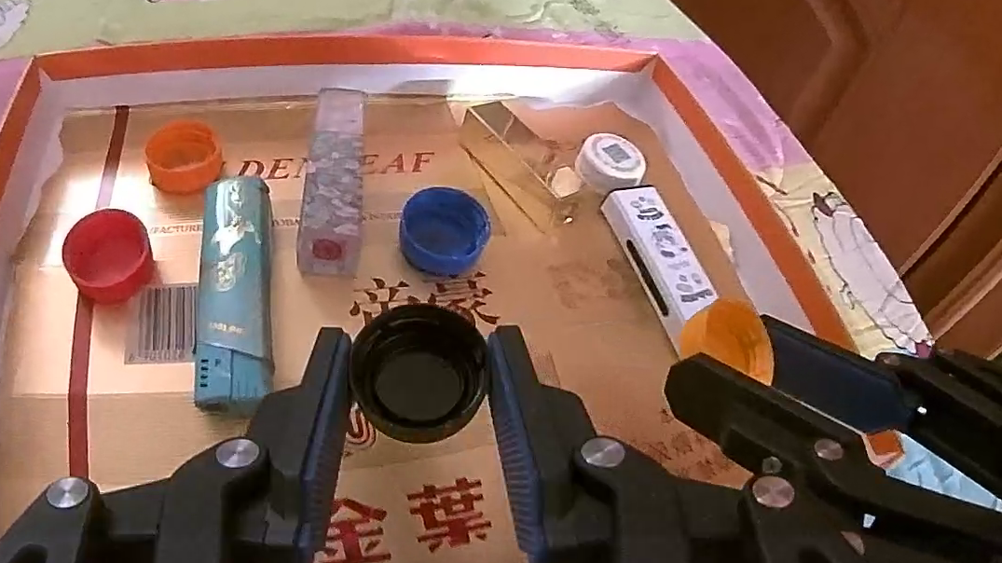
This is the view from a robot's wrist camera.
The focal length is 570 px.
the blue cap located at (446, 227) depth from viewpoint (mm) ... 200
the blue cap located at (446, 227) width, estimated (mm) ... 31
